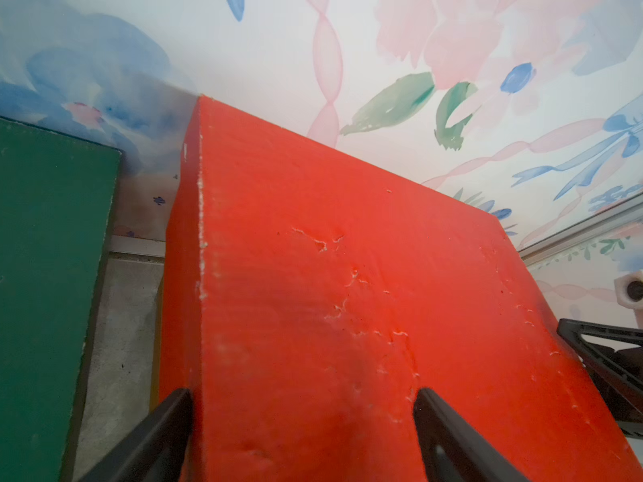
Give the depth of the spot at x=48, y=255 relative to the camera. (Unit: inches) 6.2 in
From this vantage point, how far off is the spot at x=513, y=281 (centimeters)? 26.1 cm
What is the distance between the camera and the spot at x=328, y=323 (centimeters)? 11.2 cm
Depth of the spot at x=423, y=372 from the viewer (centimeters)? 13.0 cm
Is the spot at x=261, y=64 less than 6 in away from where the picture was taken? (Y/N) N
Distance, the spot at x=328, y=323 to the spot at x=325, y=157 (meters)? 0.101 m
